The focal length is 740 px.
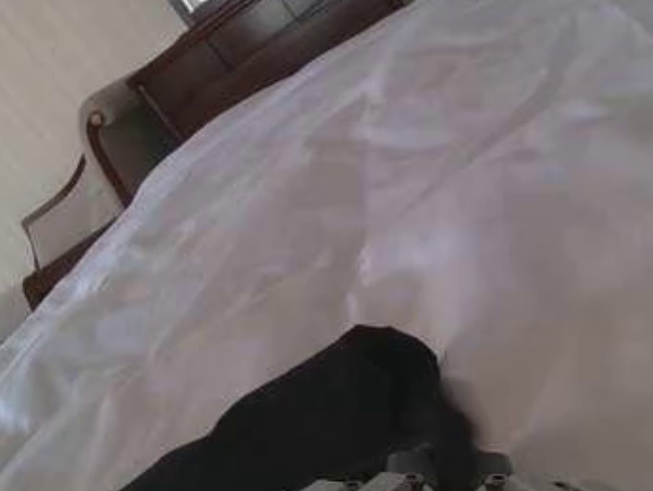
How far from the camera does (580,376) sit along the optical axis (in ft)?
0.79

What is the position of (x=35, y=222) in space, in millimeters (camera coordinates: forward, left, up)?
(4085, 1514, 109)

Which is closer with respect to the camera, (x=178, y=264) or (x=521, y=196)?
(x=521, y=196)

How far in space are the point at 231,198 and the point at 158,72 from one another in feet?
8.49

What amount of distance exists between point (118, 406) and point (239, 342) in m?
0.10

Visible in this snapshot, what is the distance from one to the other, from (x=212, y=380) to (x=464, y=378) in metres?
0.20

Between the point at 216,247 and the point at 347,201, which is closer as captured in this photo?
the point at 347,201

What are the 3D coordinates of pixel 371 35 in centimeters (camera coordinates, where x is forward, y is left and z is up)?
(144.1, -8.9, 39.8)

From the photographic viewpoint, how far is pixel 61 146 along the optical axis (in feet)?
13.11

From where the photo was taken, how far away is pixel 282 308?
48.7 centimetres

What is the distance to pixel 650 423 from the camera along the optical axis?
0.673ft

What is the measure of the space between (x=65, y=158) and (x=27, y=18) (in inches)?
26.99

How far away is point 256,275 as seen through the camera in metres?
0.59

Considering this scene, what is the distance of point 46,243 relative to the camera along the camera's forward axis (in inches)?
161.24

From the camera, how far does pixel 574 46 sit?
0.58m

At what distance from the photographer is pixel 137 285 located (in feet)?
2.56

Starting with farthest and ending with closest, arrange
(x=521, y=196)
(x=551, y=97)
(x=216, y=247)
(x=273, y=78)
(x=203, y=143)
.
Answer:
(x=273, y=78)
(x=203, y=143)
(x=216, y=247)
(x=551, y=97)
(x=521, y=196)

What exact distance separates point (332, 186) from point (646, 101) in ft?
1.15

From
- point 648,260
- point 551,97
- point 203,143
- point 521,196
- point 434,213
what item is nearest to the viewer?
point 648,260

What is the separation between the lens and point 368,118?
2.548 feet

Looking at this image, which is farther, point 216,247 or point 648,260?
point 216,247

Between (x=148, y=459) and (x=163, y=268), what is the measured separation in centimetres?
37.4

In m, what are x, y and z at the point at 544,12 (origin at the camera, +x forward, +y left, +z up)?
(0.712, -0.210, 0.224)
